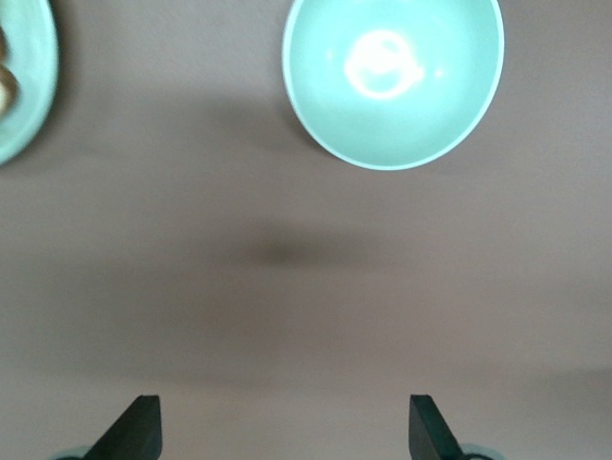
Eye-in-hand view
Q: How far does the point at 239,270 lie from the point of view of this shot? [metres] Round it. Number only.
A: 0.36
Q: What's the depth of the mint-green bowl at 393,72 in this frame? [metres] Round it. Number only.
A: 0.30
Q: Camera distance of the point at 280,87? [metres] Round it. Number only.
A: 0.31
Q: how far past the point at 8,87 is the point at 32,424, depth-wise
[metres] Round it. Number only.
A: 0.12
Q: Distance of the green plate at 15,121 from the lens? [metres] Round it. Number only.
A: 0.30
